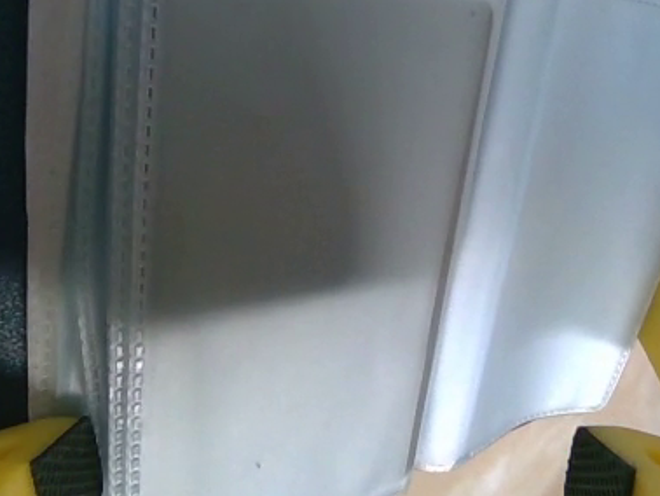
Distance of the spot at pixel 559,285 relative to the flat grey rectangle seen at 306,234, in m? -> It's about 0.063 meters.
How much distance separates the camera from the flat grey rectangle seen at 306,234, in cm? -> It's about 9.3 centimeters away.
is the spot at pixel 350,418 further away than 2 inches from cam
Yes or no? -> Yes
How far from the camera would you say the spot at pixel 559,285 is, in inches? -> It's roughly 5.3 inches from the lens.
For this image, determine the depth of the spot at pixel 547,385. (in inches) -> Roughly 5.8 inches from the viewpoint.
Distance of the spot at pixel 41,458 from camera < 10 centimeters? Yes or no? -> Yes
